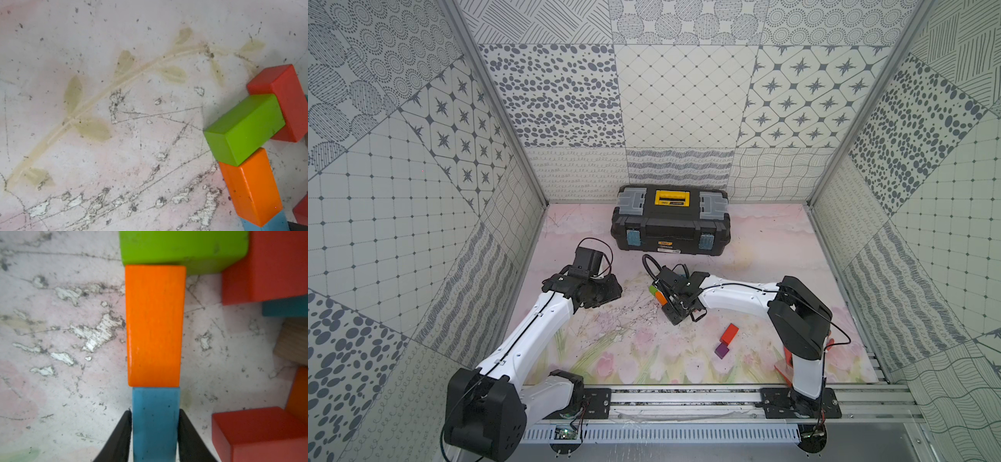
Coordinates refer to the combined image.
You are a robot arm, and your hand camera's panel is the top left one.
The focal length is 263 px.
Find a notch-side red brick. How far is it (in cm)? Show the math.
Pixel: (286, 100)
Edge pixels: (266, 68), (295, 142)
Apparent span = sqrt((295 - 266)**2 + (142 - 68)**2) = 79 px
Physical span ~ 6.7 cm
Depth = focal length * physical span / apparent span = 263 * 6.7 / 79 = 22.3 cm
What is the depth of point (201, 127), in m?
0.231
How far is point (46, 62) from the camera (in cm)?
17.9
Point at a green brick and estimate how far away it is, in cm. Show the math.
Pixel: (244, 129)
Edge pixels: (213, 154), (279, 103)
Apparent span = sqrt((279 - 213)**2 + (154 - 103)**2) = 83 px
Physical span ~ 6.8 cm
Depth = focal length * physical span / apparent span = 263 * 6.8 / 83 = 21.5 cm
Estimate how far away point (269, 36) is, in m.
0.251
